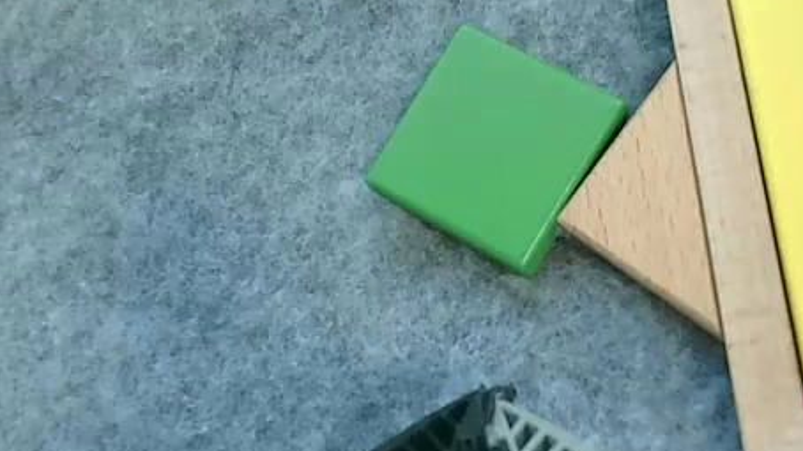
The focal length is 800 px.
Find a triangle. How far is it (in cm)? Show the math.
Position in the image: (650, 209)
Edge pixels: (559, 223), (697, 199)
Size in the image = √((697 - 559)² + (223 - 199)²) = 140 px
Physical size ≈ 2.4 cm
Distance from the camera = focal length × physical size / size in the image = 800 × 2.4 / 140 = 13.7 cm
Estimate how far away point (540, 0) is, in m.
0.160
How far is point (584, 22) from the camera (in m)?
0.156
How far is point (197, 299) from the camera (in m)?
0.168
